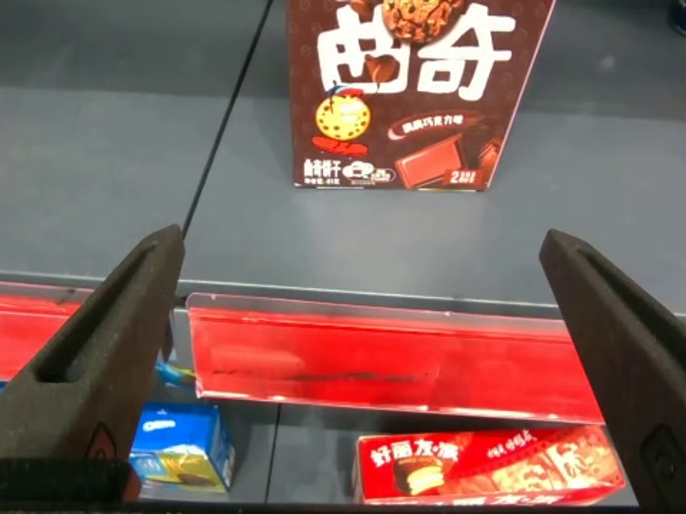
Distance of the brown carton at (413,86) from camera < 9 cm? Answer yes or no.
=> No.
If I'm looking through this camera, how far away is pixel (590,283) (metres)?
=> 0.102 m.
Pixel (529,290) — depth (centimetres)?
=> 18.9 cm.
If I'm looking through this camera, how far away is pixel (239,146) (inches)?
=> 9.5 in.
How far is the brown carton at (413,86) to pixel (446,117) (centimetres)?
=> 2.1 cm.
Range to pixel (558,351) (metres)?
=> 0.182 m.
